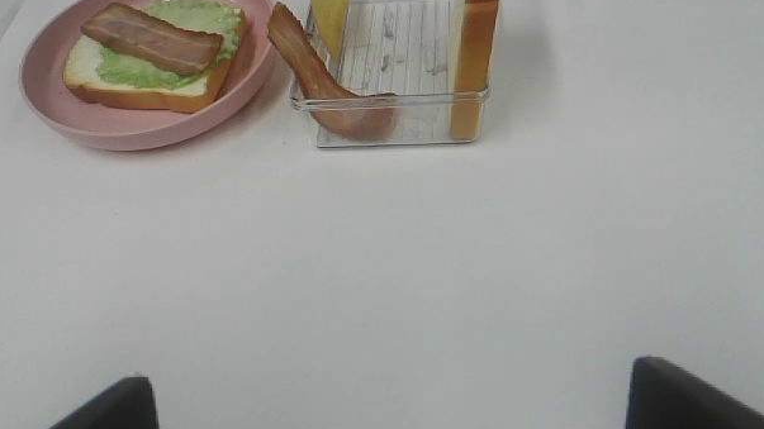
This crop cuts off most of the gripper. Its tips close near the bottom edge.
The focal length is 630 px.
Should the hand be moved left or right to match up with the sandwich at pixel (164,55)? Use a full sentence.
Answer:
Relative to the end effector, the sandwich at pixel (164,55) falls on the left.
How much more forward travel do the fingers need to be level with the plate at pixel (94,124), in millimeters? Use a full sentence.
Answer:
To be level with the plate, the gripper must still advance 393 mm.
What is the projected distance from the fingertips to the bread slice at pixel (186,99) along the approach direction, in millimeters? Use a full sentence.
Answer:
The bread slice at pixel (186,99) lies ahead of the gripper tips, along the gripper axis, by 380 mm.
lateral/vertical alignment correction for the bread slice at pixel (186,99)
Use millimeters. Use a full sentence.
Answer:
The in-plane displacement between the gripper axis and the bread slice at pixel (186,99) amounts to 137 mm to the left and 6 mm up.
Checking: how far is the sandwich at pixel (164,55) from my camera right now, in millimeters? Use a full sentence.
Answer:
The sandwich at pixel (164,55) appears at a camera distance of 491 mm.
